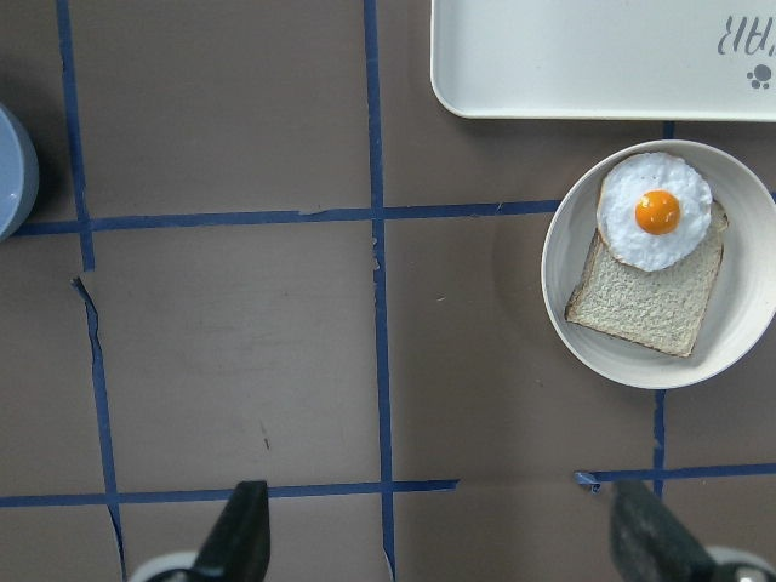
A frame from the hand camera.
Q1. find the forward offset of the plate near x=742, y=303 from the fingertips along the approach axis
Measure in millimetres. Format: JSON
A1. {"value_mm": 315}

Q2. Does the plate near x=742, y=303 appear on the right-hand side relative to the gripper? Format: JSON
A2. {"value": true}

